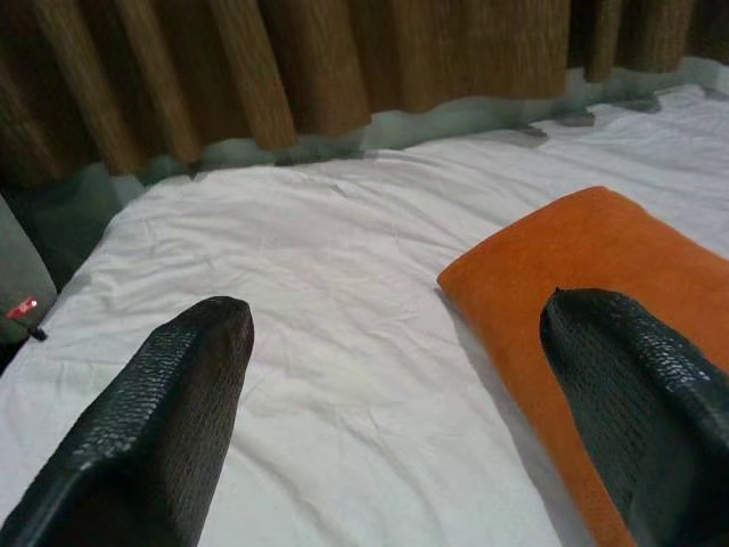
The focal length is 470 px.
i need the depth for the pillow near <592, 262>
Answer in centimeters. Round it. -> 43 centimetres
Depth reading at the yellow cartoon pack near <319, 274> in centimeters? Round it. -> Not in frame
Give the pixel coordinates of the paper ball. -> Not in the image
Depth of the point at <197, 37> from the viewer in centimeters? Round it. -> 89 centimetres
